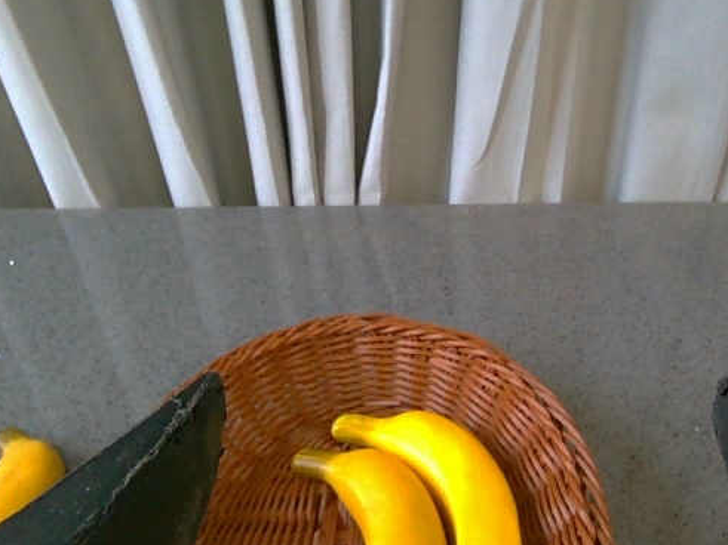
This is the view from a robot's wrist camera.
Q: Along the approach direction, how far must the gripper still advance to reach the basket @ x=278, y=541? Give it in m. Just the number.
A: 0.123
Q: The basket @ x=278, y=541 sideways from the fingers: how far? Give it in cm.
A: 8.6 left
